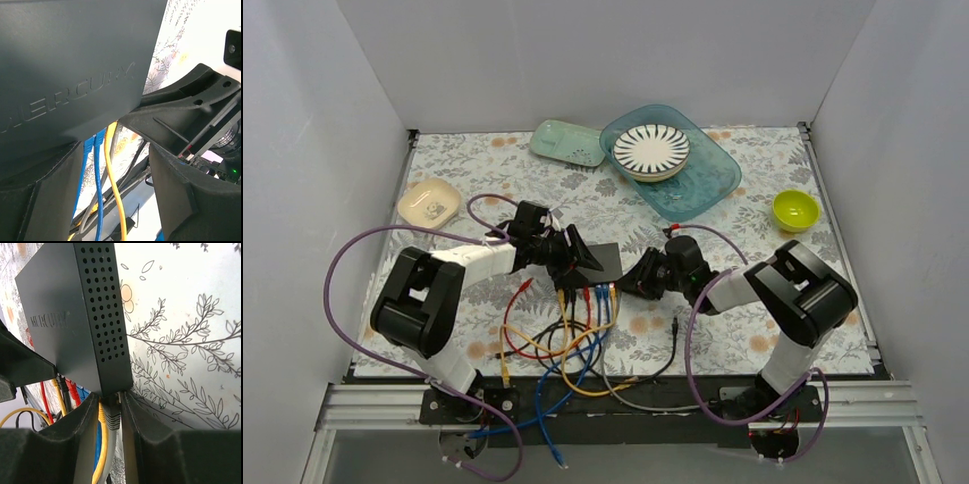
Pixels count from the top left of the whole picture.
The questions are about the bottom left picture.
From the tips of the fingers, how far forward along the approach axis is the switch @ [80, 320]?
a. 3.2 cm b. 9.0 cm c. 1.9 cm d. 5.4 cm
c
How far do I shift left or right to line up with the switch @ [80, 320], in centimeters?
1.7 cm to the left.
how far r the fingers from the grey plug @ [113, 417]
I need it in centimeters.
1.7 cm.
